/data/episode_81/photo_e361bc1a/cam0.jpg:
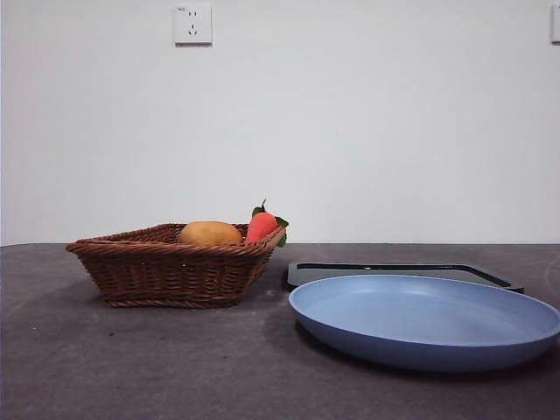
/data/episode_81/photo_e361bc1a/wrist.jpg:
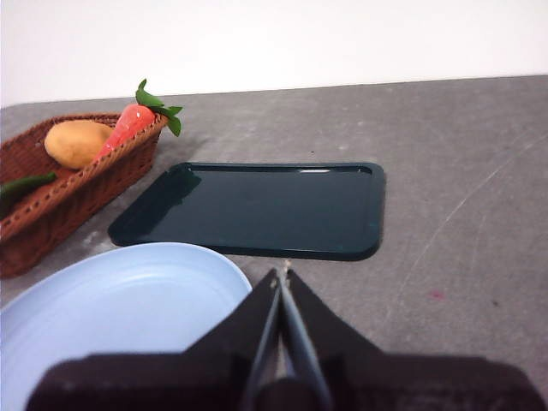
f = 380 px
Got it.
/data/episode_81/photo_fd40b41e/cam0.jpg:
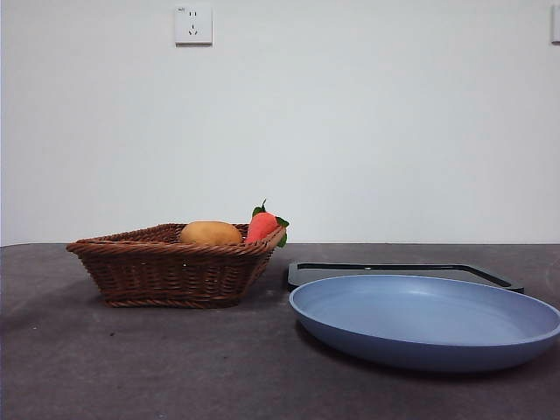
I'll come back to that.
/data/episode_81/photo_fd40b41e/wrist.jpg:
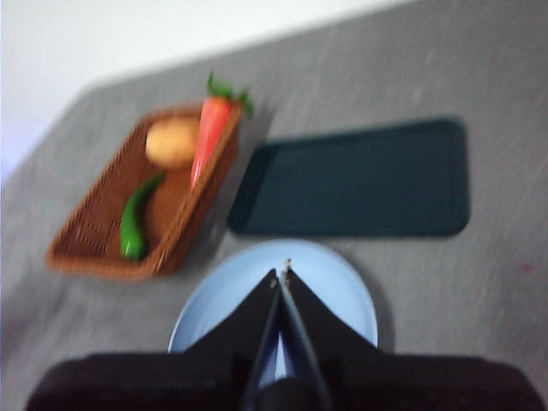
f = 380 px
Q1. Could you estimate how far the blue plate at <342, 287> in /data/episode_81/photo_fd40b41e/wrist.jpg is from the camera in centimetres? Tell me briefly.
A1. 36.2 cm.

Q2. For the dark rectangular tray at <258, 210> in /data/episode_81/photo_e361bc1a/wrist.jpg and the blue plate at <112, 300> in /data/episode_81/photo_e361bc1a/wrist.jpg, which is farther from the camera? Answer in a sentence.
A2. The more distant is the dark rectangular tray.

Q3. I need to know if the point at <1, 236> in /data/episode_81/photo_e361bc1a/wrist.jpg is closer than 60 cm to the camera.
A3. Yes

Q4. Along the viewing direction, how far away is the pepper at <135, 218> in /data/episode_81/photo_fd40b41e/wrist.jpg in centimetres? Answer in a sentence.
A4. I'd estimate 50.4 cm.

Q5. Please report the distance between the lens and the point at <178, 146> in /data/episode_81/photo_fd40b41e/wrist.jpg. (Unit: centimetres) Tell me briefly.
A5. 52.5 cm.

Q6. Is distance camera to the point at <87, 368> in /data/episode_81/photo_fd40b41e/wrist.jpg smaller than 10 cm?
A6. Yes

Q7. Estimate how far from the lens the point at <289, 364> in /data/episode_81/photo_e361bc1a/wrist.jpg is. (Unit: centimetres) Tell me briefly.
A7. 11.1 cm or so.

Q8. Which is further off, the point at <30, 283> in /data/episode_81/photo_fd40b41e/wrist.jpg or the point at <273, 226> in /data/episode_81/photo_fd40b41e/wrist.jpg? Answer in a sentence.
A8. The point at <30, 283> in /data/episode_81/photo_fd40b41e/wrist.jpg is deeper.

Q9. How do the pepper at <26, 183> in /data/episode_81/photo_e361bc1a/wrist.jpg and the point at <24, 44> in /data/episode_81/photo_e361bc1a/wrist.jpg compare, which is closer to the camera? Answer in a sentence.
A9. The nearer one is the pepper at <26, 183> in /data/episode_81/photo_e361bc1a/wrist.jpg.

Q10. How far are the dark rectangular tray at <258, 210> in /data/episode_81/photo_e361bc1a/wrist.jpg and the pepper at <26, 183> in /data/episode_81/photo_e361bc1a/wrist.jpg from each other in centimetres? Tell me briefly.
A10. Close to 28.9 cm.

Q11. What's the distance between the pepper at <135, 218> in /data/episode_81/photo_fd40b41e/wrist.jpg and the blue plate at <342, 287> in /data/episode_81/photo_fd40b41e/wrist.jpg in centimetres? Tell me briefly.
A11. Just about 29.1 cm.

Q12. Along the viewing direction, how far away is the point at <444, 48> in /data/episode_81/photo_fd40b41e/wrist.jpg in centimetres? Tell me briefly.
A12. 52.1 cm from the camera.

